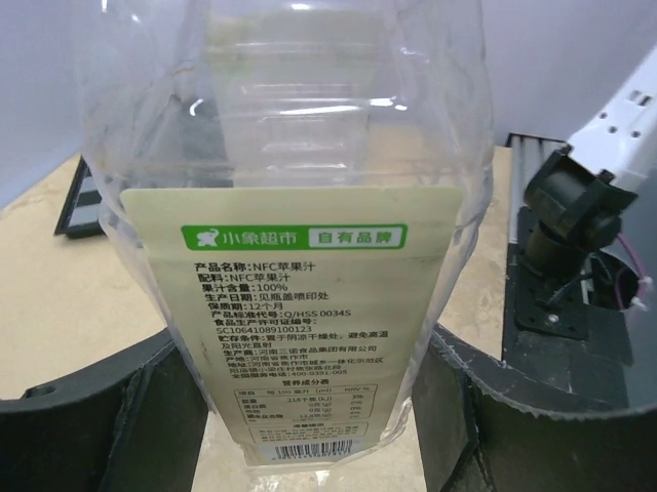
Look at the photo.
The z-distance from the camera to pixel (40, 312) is 45.5 centimeters.
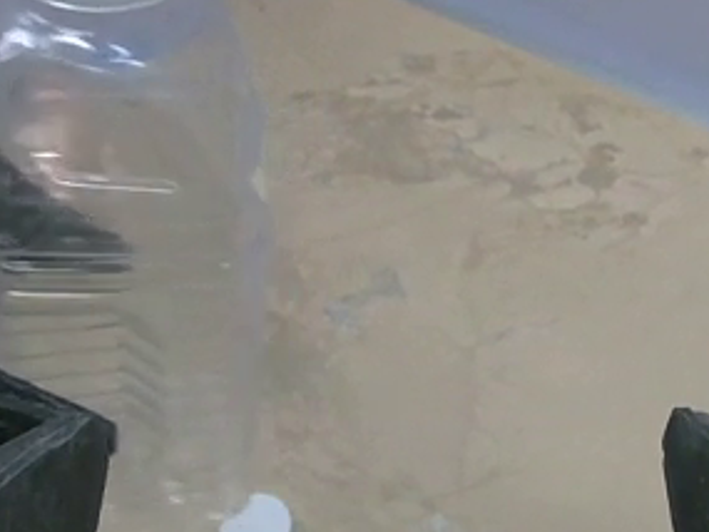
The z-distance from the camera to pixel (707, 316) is 58.1 centimeters.
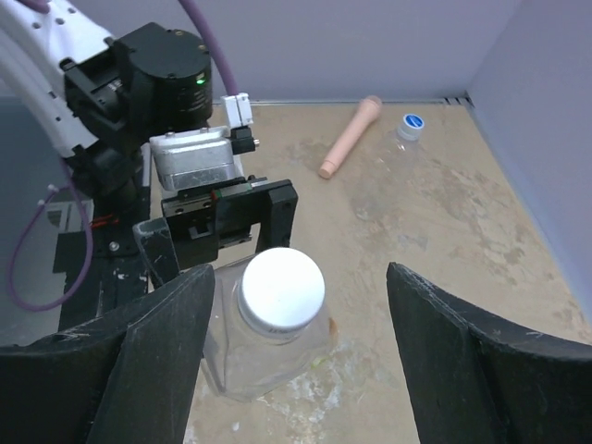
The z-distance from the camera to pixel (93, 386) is 6.4 centimeters.
